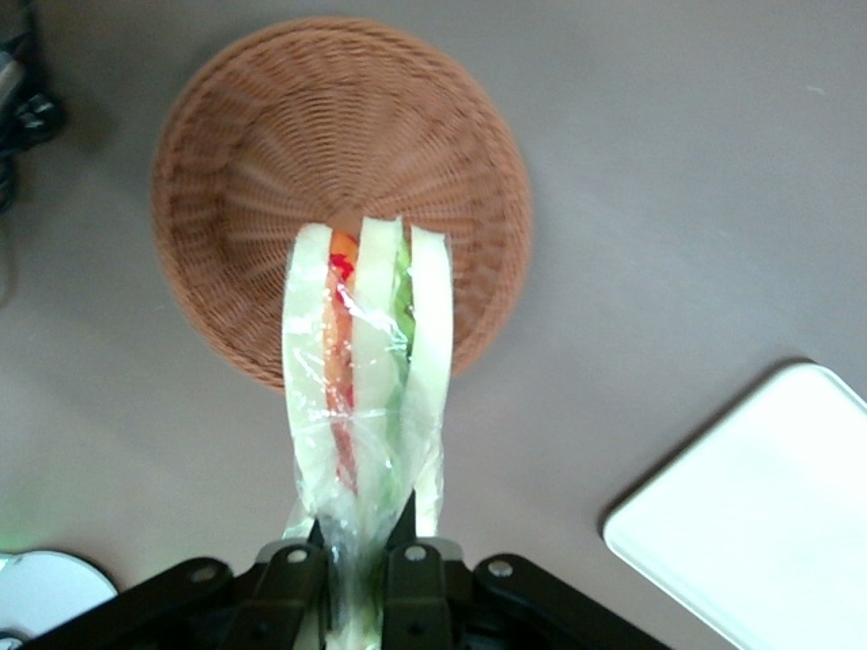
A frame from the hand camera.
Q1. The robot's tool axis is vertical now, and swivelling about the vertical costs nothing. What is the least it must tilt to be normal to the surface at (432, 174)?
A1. 4°

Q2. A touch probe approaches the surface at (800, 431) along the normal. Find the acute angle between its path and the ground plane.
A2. 89°

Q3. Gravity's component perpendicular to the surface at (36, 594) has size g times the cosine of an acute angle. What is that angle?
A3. 2°

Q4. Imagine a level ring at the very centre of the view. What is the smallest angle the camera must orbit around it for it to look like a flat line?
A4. 72°

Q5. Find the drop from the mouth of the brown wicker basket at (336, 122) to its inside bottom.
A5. 43 mm

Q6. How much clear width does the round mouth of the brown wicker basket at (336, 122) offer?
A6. 268 mm

